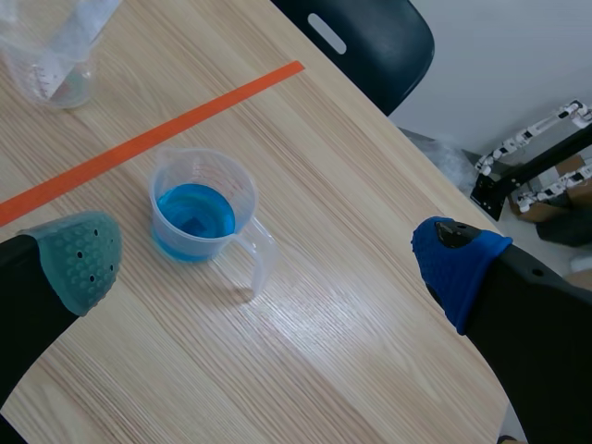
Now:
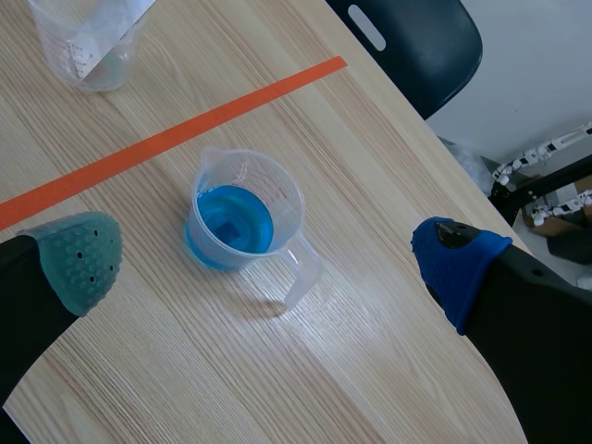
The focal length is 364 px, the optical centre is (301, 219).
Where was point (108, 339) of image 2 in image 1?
[84, 331]
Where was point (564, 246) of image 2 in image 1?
[553, 230]
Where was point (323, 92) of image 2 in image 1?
[282, 94]
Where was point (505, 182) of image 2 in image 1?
[488, 172]
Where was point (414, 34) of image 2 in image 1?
[370, 35]
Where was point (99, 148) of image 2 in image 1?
[68, 159]
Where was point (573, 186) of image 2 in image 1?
[554, 169]
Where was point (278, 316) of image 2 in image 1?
[249, 303]
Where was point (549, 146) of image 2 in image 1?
[526, 134]
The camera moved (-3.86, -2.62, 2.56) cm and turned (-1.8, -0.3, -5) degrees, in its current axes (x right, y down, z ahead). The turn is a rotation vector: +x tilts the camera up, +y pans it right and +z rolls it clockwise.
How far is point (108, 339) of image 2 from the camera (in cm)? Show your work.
Same point in image 1: (84, 331)
Lens distortion: small
Corrected for the turn = (84, 331) rotated by (1.8, 0.3, 5) degrees = (80, 299)
Shift in y = 299 - 339 = -40 px
Pixels from centre = 299 - 219 = 80 px
Depth = (focal length * move down - pixels from centre * move ahead) / shift = (364 * (-2.62) - 80 * 2.56) / (-40) = (-953.68 - 204.8) / (-40) = -1158.48 / (-40) = 29.0 cm
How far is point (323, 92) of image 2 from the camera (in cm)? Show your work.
Same point in image 1: (282, 94)
Lens distortion: small
Corrected for the turn = (282, 94) rotated by (1.8, 0.3, 5) degrees = (295, 80)
Shift in x = 295 - 323 = -28 px
Pixels from centre = 295 - 301 = -6 px
Depth = (focal length * move right - pixels from centre * move ahead) / shift = (364 * (-3.86) - (-6) * 2.56) / (-28) = (-1405.04 - (-15.36)) / (-28) = -1389.68 / (-28) = 49.6 cm
